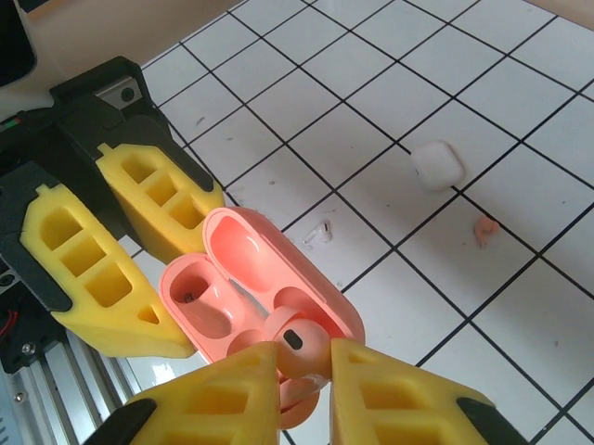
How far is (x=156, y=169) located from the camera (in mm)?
128

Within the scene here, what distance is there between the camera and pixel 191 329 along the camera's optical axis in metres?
0.10

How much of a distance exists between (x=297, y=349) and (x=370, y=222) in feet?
1.11

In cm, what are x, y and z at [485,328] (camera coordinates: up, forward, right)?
(-9.7, 34.4, 17.9)

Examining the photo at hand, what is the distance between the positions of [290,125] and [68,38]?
0.40m

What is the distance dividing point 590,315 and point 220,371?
1.276 ft

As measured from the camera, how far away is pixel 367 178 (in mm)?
438

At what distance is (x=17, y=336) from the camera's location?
1.358ft

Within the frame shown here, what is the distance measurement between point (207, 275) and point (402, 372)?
68 mm

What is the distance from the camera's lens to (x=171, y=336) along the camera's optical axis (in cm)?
10.8

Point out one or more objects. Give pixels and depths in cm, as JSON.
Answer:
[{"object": "worktop", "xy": [520, 111], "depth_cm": 44.1}, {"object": "open pink charging case", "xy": [243, 283], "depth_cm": 11.0}, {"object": "pink earbud", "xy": [295, 345], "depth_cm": 8.6}]

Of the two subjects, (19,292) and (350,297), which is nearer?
(350,297)

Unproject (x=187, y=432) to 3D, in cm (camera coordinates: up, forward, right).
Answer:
(-3.3, 5.8, -1.7)

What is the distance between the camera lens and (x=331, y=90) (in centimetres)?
51.0

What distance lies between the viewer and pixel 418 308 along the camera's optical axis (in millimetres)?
364

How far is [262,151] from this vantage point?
484 millimetres

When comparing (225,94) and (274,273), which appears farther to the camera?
(225,94)

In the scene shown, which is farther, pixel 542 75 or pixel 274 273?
pixel 542 75
